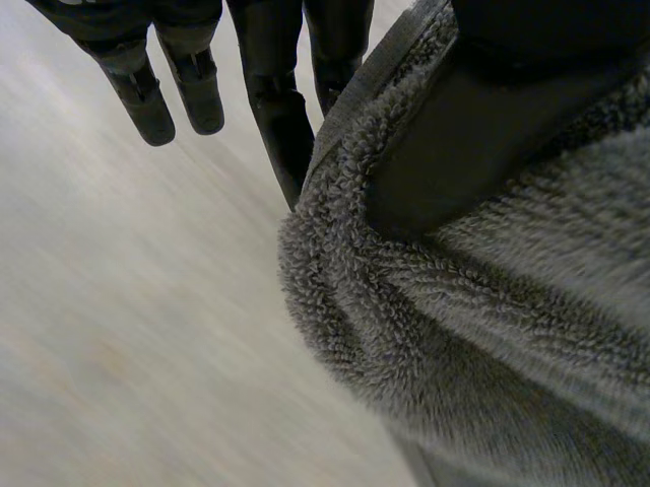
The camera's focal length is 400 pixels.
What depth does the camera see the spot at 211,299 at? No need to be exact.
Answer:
From the viewpoint of this photo, the spot at 211,299 is 52 cm away.
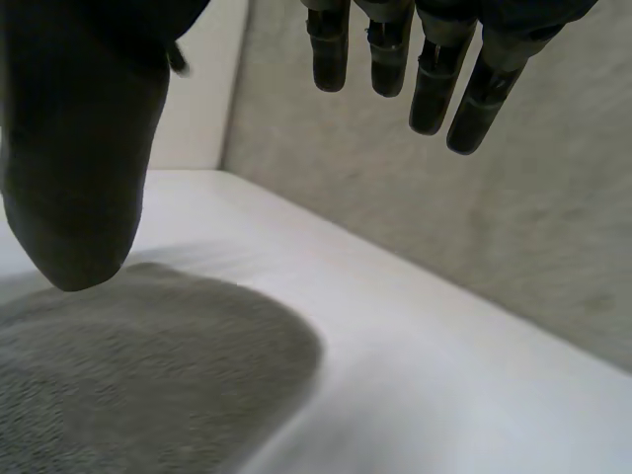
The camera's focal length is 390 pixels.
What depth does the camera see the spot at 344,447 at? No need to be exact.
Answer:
From the viewpoint of this photo, the spot at 344,447 is 30 cm away.
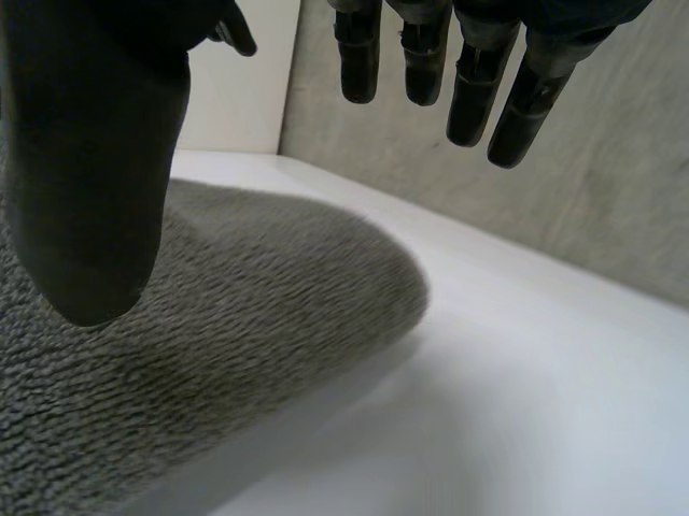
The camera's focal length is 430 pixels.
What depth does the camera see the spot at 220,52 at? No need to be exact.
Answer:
From the viewpoint of this photo, the spot at 220,52 is 72 cm away.
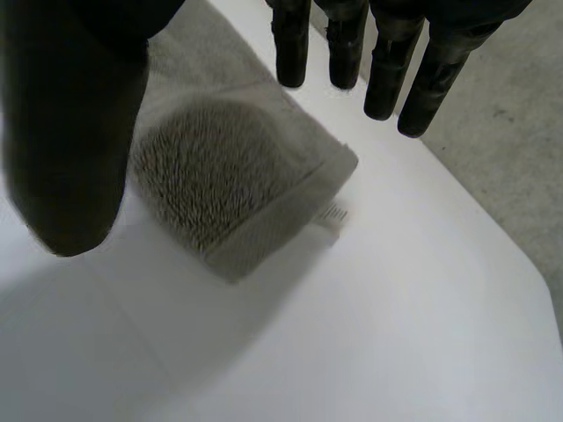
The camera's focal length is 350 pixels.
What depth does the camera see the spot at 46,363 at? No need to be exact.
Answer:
From the viewpoint of this photo, the spot at 46,363 is 17 cm away.
